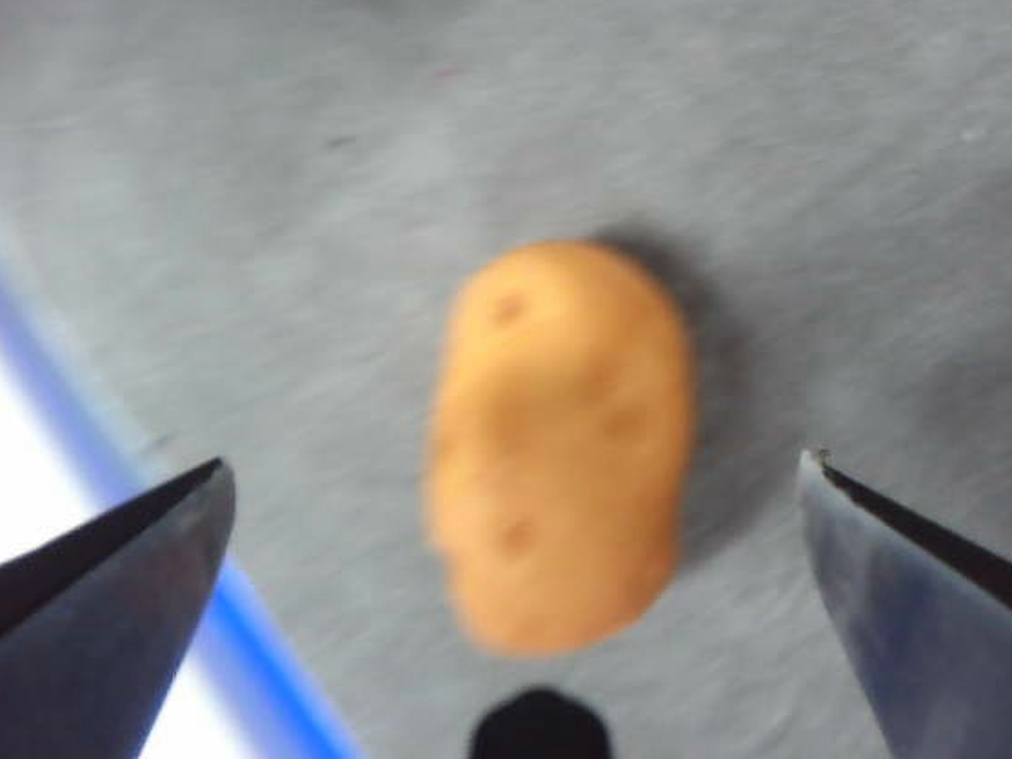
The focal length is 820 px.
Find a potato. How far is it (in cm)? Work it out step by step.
Position in the image: (562, 423)
Endpoints: (536, 654), (583, 243)
Apparent size = √((583 − 536)² + (654 − 243)²) = 414 px
Actual size ≈ 9.1 cm
Depth = focal length × actual size ÷ apparent size = 820 × 9.1 ÷ 414 = 18.0 cm
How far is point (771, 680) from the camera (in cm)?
21.0
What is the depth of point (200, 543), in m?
0.113
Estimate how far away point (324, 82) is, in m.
0.235
